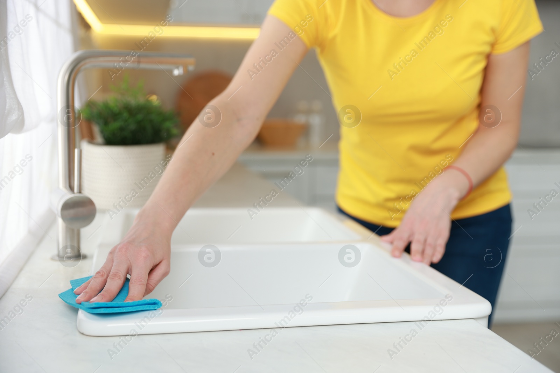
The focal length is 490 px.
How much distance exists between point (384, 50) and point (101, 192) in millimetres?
662

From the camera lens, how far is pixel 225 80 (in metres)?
2.95

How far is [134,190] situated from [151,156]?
90 mm

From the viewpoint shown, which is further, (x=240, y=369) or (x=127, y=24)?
(x=127, y=24)

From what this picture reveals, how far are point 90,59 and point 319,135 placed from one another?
93.2 inches

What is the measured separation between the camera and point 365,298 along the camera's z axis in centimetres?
74

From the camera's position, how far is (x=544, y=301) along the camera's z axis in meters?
2.65

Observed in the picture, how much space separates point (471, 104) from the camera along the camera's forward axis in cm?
92

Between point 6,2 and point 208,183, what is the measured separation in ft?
1.13

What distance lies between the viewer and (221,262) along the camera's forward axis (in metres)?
0.76

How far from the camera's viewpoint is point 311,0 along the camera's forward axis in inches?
33.5

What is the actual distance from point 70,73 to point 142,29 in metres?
2.26

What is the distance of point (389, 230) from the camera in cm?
104

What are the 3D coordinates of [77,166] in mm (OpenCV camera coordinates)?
(-296, -29, 720)

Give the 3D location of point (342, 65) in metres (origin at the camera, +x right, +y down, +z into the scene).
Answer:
(0.12, -0.23, 0.92)

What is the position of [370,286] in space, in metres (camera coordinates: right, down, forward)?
(0.14, 0.15, 0.73)

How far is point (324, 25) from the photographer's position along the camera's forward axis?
34.8 inches

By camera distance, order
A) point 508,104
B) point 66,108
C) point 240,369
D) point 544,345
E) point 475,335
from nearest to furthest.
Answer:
point 240,369 < point 475,335 < point 66,108 < point 508,104 < point 544,345

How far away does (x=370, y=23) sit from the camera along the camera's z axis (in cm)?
89

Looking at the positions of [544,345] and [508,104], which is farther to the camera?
[544,345]

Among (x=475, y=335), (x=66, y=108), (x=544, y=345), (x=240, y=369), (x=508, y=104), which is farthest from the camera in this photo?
(x=544, y=345)

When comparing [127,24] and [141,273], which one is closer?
[141,273]

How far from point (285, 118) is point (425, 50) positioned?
226 cm
